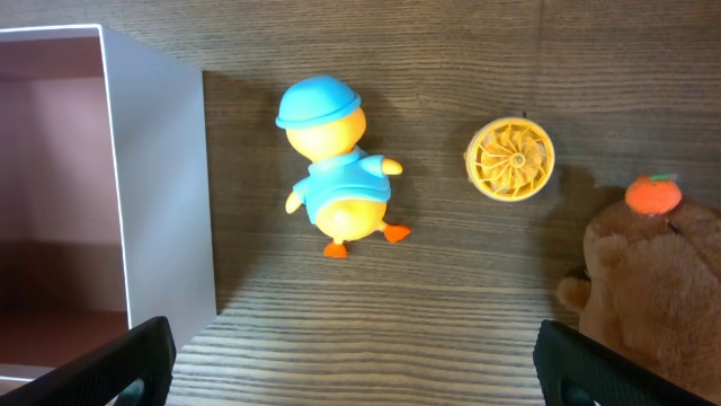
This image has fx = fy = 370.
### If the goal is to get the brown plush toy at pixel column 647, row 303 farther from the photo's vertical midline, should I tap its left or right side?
left

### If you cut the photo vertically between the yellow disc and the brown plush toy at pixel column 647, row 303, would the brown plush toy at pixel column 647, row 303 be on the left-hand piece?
no

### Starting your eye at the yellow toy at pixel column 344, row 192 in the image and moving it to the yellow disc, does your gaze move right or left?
right

